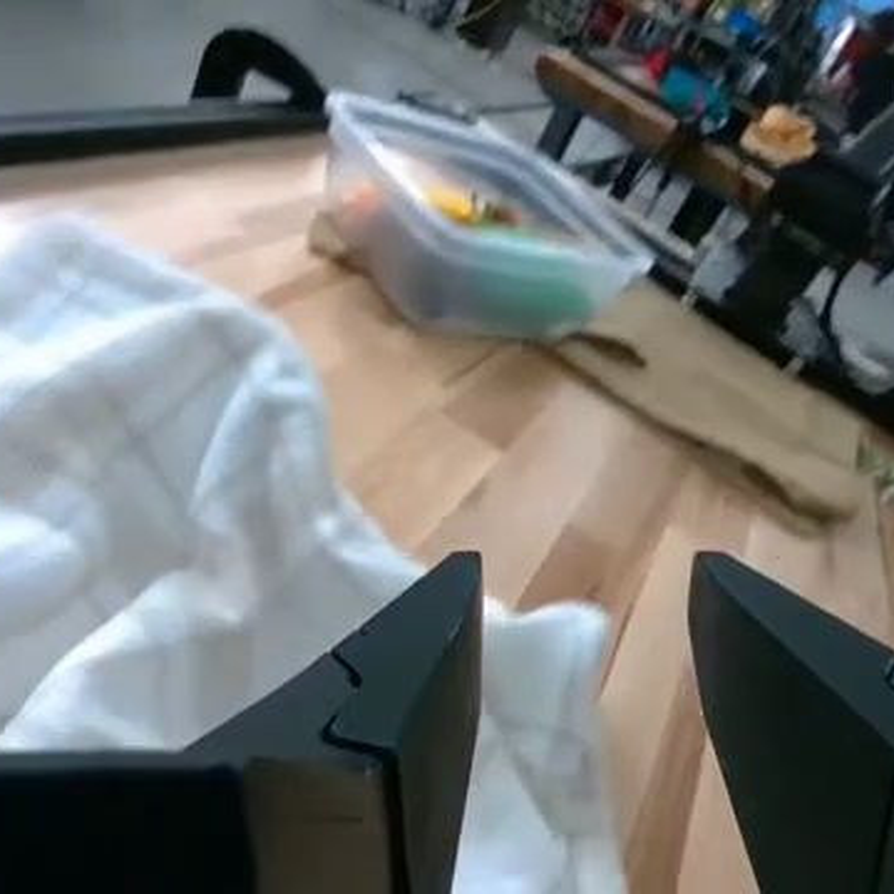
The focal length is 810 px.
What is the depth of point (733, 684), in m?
0.09
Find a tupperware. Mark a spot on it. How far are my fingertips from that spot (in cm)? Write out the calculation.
Where the fingertips would meet: pixel (601, 594), depth ≈ 11.0 cm
Tupperware: pixel (497, 281), depth ≈ 42.9 cm
Forward = object depth - fingertip depth = 42.9 - 11.0 = 31.9 cm
Right of the fingertips ≈ -2.5 cm
Down from the fingertips ≈ -11.1 cm
Total distance = √(forward² + right² + down²) = √(31.9² + (-2.5)² + (-11.1)²) = 33.9 cm
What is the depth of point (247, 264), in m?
0.42
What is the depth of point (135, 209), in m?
0.41
